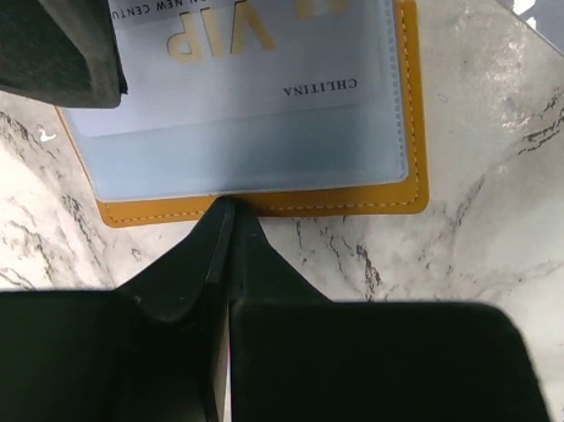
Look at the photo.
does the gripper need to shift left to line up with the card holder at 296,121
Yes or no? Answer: No.
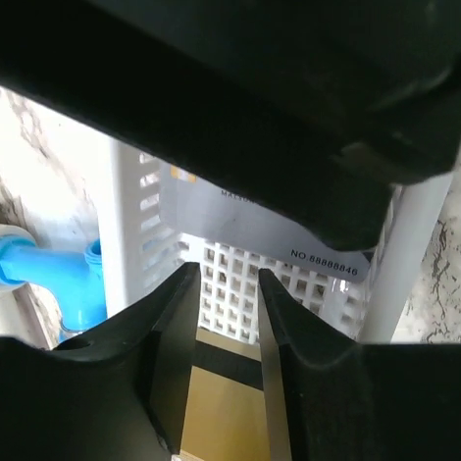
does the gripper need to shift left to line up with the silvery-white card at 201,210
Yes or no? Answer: Yes.
